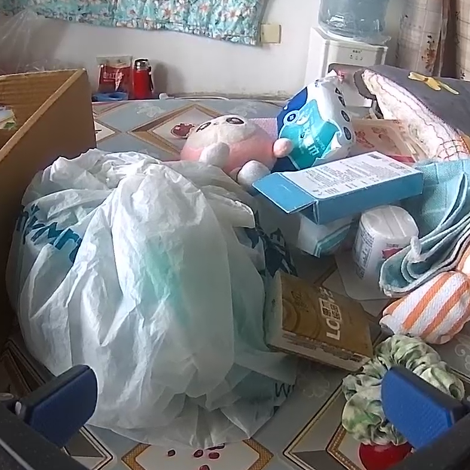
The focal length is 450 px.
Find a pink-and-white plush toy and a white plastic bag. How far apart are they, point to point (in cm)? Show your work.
Pink-and-white plush toy: at (229, 142), depth ≈ 41.2 cm
White plastic bag: at (133, 277), depth ≈ 24.2 cm
Gap in the image plane ≈ 13.1 cm
Depth gap = 41.2 - 24.2 = 17.0 cm
Straight-line distance = sqrt(gap in the image plane^2 + depth gap^2) = sqrt(13.1^2 + 17.0^2) = 21.5 cm
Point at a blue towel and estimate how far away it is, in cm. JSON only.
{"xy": [452, 210], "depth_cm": 33.4}
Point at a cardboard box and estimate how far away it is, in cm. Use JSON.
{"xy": [339, 188], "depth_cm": 34.4}
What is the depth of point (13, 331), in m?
0.317
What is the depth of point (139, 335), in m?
0.237
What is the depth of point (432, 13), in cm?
141.4
